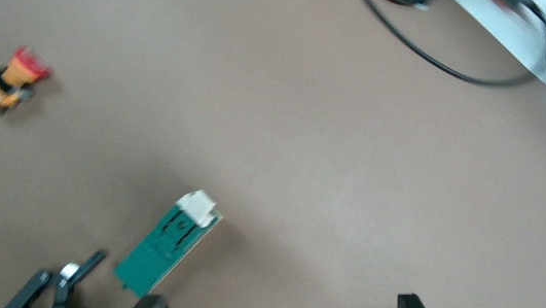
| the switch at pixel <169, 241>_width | 4.4 cm |
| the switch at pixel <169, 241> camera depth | 42.3 cm |
